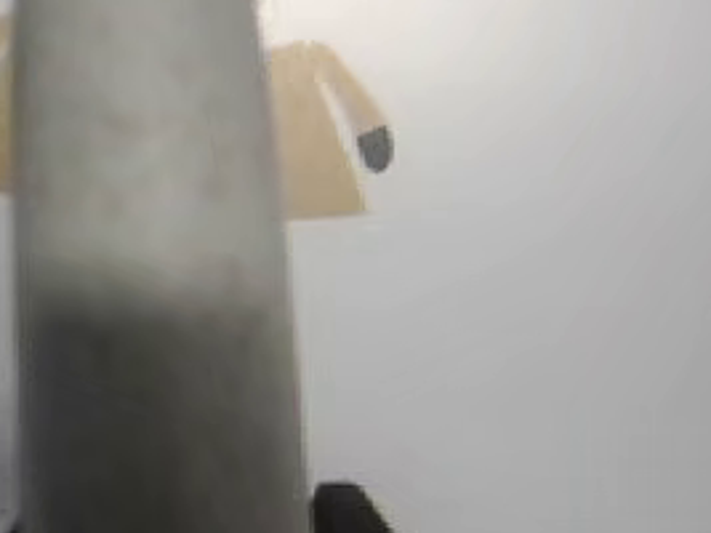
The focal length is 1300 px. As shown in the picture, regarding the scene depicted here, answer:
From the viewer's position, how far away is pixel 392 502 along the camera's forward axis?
0.629 ft

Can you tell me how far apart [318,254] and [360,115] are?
0.020 m

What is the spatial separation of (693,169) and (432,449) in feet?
0.176

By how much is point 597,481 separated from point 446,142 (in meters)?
0.055

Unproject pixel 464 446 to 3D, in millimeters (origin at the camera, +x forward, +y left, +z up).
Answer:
(192, -16, -26)

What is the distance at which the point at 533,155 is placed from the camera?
0.188 meters

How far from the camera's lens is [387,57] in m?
0.184

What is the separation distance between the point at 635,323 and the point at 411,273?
0.033m

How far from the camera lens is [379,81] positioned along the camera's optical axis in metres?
0.184

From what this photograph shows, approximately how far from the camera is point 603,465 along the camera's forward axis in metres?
0.195

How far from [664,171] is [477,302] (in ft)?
0.103

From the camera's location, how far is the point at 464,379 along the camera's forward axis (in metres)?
0.191

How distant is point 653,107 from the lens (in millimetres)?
190

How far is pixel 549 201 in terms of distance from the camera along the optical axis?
0.189m

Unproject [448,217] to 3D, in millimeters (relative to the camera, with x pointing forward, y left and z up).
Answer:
(188, -13, 7)

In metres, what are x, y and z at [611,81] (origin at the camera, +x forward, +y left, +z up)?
(0.188, -0.035, 0.025)

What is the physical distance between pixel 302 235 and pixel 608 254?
4.4cm

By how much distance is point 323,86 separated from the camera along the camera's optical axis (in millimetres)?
183
